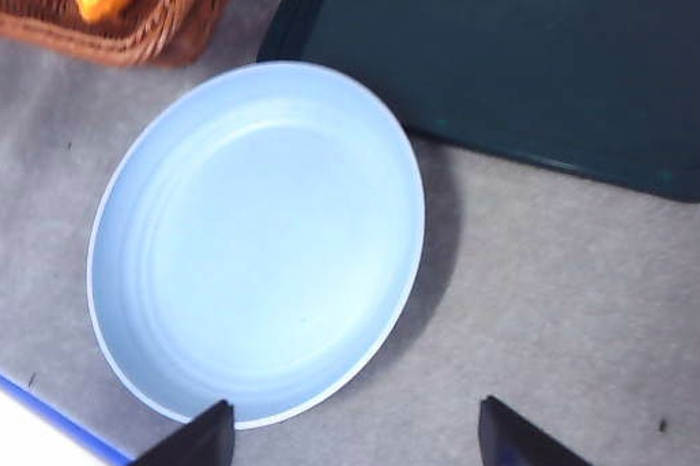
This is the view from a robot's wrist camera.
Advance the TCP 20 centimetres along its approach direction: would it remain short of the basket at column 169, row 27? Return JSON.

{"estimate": true}

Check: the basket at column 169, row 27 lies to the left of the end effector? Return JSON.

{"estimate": true}

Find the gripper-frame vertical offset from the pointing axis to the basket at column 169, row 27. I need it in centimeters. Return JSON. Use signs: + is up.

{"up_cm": 7.4}

